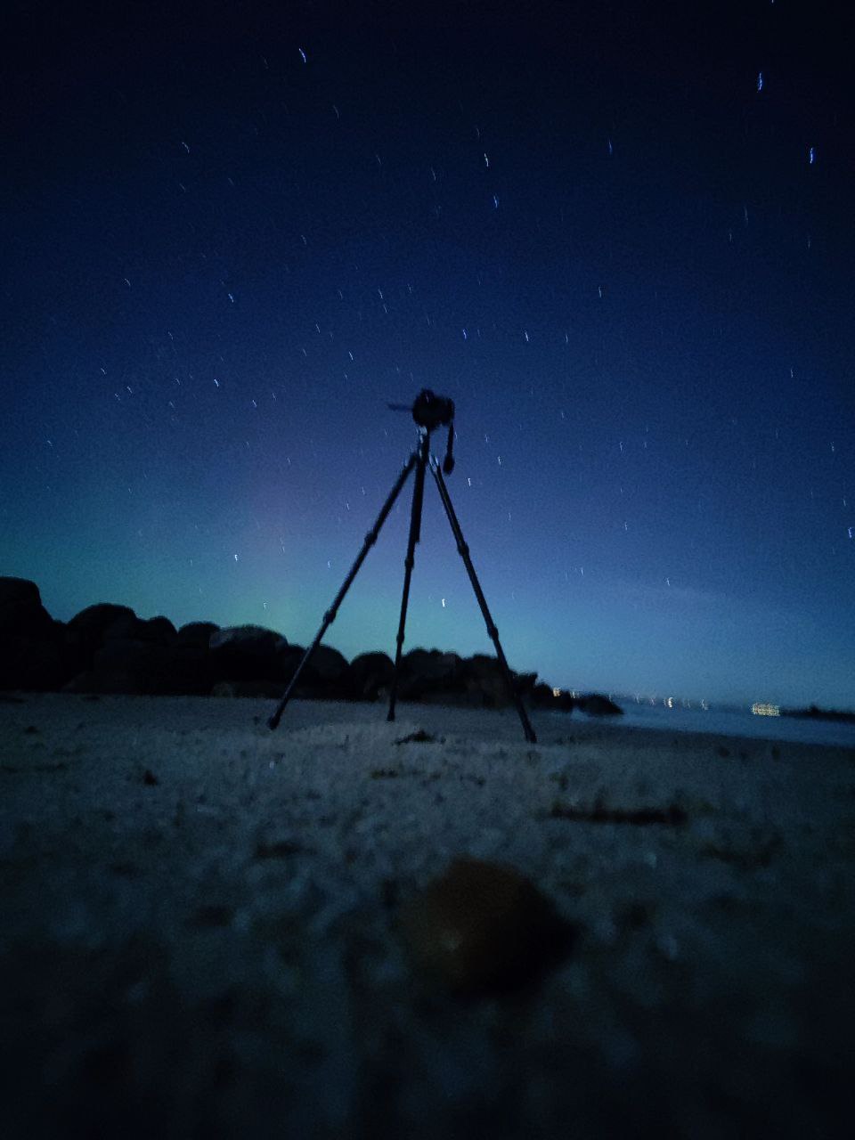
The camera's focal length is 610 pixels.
[request] What's the overall length of the tripod, in m?
[reply] 1.29 m
[request] Tell me the actual length of the tripod leg @ column 481, row 602. (Unit: m)
[reply] 1.13 m
[request] how wide would u say the tripod leg @ column 481, row 602 is
(Unit: m)
[reply] 0.03 m
